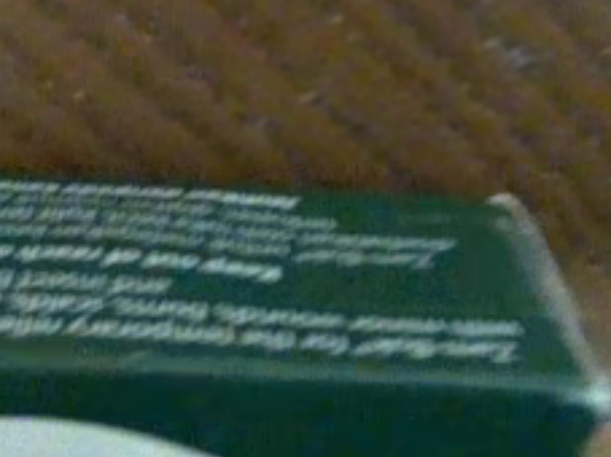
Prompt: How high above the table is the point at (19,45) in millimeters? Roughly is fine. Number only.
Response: 0

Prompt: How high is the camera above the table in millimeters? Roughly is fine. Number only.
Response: 65

